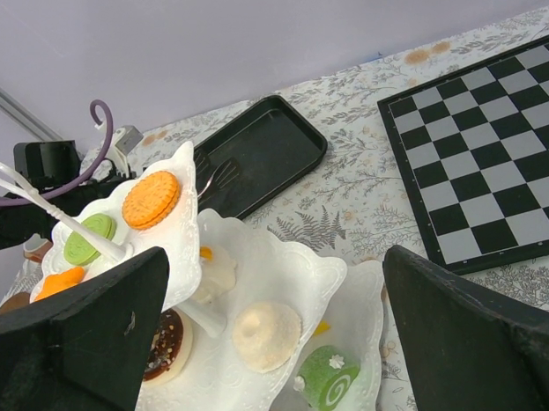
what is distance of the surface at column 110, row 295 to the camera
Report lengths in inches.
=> 3.9 inches
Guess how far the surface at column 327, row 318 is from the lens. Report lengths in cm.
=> 42.7 centimeters
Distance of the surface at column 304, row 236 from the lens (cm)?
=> 53.4 centimeters
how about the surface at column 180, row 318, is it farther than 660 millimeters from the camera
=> No
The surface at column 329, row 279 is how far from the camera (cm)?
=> 30.8 centimeters
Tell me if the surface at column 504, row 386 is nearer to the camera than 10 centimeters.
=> Yes
